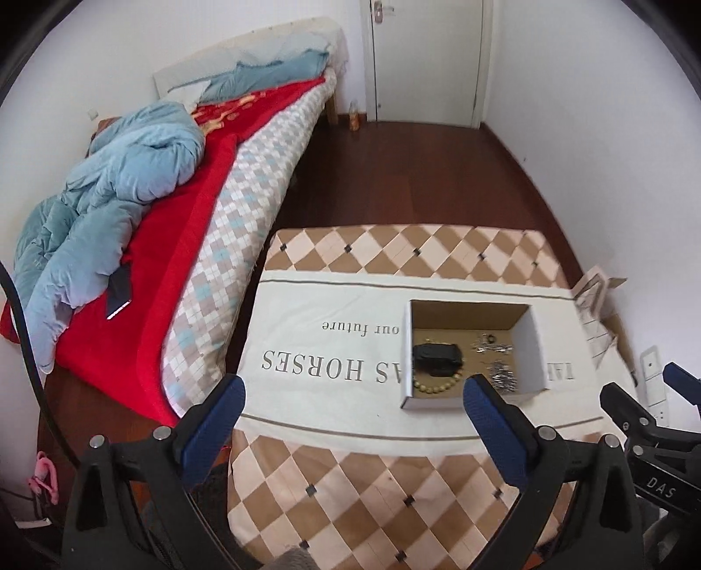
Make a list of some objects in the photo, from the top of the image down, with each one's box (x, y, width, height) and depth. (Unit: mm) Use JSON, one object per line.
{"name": "bed", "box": [56, 18, 291, 407], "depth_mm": 331}
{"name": "red blanket", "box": [56, 78, 268, 348], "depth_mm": 373}
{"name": "plastic bottle", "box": [349, 100, 11, 32], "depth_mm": 1710}
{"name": "open cardboard box", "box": [400, 300, 149, 110], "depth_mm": 356}
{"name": "black object", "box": [412, 343, 51, 34], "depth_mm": 301}

